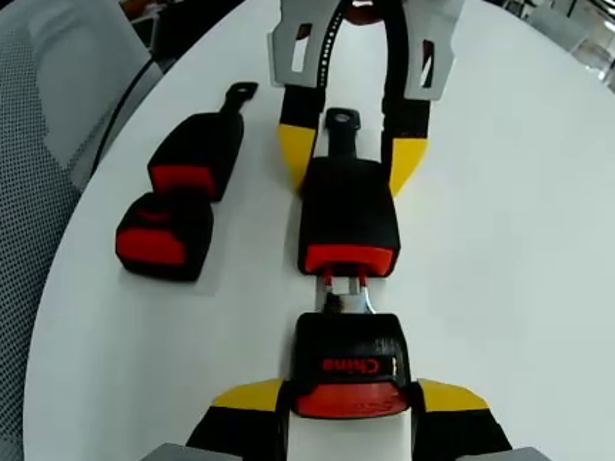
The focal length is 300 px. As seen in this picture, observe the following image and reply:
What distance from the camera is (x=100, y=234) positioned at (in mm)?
178

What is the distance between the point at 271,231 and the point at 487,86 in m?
0.362

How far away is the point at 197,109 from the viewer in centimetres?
26.0

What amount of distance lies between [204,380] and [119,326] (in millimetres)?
62

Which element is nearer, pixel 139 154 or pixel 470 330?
pixel 470 330

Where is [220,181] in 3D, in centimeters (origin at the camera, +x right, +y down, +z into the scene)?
(-5.4, -3.0, 18.2)

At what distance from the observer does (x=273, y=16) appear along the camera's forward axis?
0.444 metres

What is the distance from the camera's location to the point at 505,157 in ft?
0.782

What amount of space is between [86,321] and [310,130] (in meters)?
0.177

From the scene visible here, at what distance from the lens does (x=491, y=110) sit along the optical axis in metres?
0.288

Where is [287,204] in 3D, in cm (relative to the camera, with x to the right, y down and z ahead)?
(-1.3, -1.7, 19.5)

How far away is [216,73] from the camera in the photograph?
0.304 meters

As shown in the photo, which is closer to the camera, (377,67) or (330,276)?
(330,276)

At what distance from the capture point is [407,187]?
8.14 inches

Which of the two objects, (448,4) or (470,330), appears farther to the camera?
(470,330)

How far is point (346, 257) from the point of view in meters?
0.150

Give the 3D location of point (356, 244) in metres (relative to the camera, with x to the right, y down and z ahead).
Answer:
(0.023, 0.007, 0.144)

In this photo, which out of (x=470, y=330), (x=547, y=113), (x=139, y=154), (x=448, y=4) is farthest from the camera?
(x=547, y=113)

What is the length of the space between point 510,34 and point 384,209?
89.2 centimetres

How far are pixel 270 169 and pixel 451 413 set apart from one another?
18.6cm

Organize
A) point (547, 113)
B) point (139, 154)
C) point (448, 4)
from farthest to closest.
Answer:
point (547, 113) → point (139, 154) → point (448, 4)

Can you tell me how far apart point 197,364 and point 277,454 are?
8.6cm

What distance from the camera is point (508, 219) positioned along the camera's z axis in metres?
0.195
